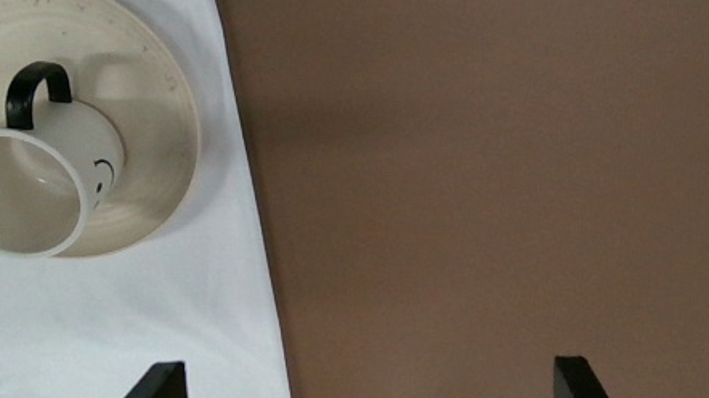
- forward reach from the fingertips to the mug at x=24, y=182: 33.0 centimeters
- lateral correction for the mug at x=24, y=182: left: 29.5 centimeters
